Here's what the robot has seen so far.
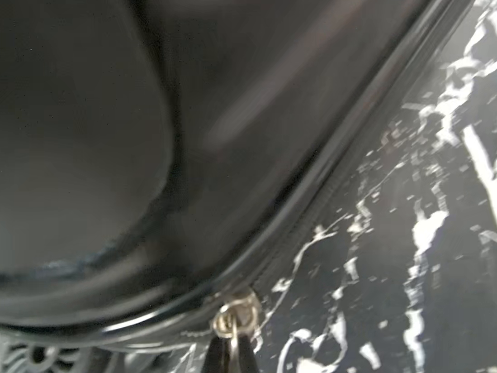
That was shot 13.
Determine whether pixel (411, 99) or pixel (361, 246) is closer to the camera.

Pixel (361, 246)

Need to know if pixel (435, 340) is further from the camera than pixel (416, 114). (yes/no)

No

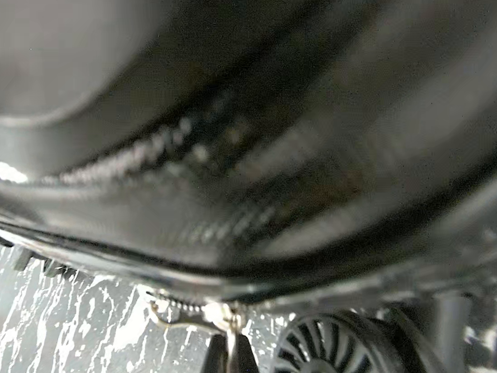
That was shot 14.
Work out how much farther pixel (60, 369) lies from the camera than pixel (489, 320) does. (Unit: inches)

~5.6 inches

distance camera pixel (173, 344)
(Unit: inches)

~8.0 inches

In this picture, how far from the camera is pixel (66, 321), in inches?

~11.3 inches

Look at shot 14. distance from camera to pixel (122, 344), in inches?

~9.1 inches

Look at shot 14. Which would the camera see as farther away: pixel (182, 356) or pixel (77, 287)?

Pixel (77, 287)

